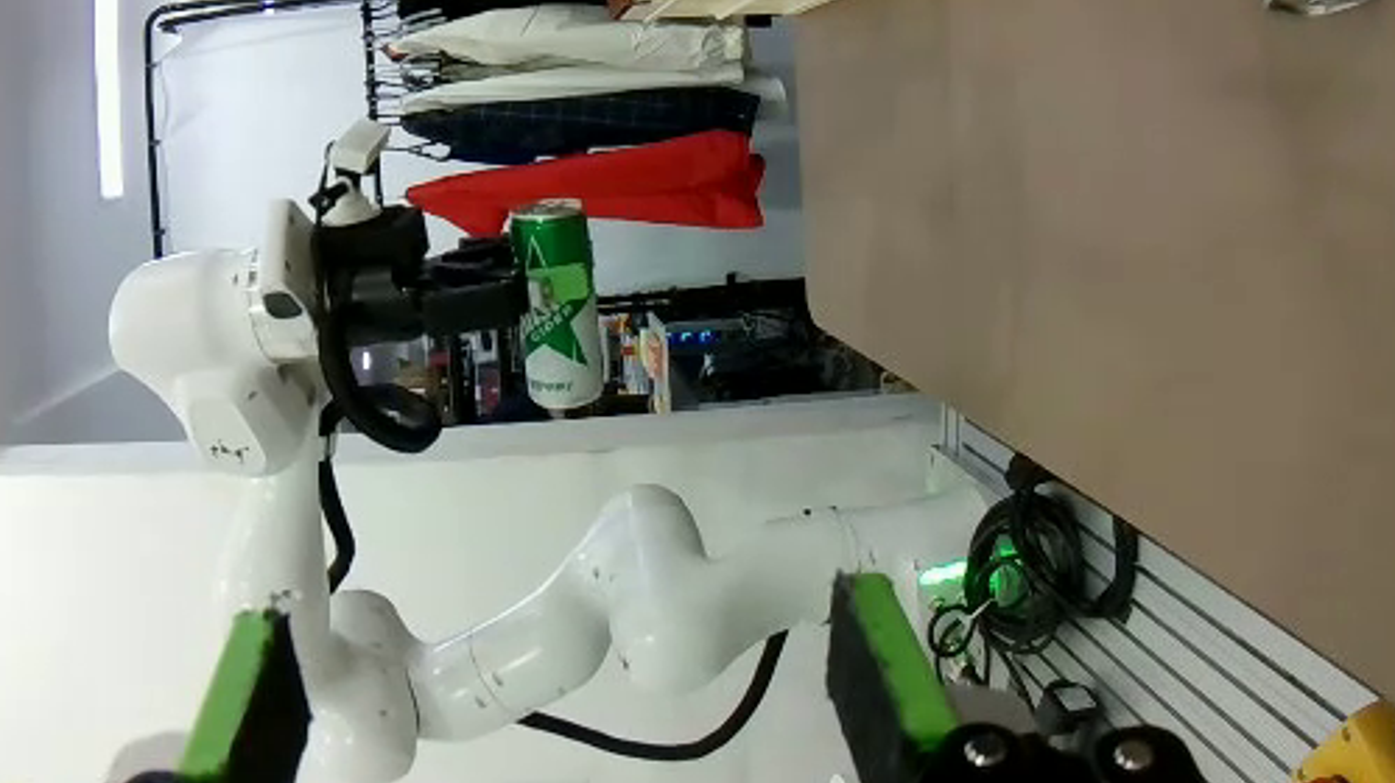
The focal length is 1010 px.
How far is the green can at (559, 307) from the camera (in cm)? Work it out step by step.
Real size ~ 4.7 cm
Edges: (525, 312), (597, 303)
Size in pixels = sqrt((597 - 525)**2 + (312 - 303)**2) = 73 px
Depth = focal length * real size / size in pixels = 1010 * 4.7 / 73 = 65.0 cm
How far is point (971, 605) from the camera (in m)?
0.883
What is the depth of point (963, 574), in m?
0.915
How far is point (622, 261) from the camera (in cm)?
300.0
